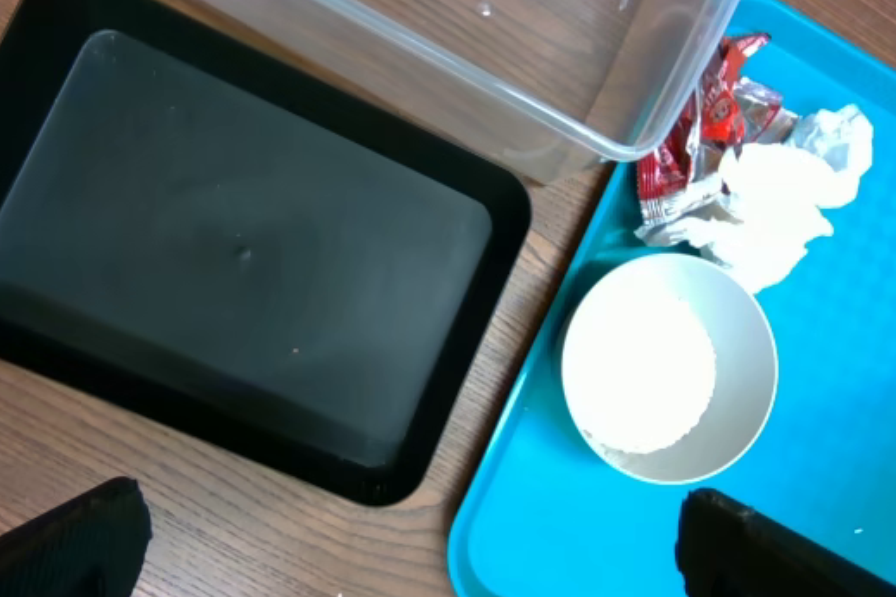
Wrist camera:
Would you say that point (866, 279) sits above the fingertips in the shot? yes
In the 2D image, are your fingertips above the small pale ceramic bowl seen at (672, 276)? no
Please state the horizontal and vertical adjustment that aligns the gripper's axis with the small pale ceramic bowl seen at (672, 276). 14.6 cm to the right, 4.9 cm down
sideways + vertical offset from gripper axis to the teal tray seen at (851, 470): 27.9 cm to the right, 17.5 cm down
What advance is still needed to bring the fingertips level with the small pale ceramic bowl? about 22.2 cm
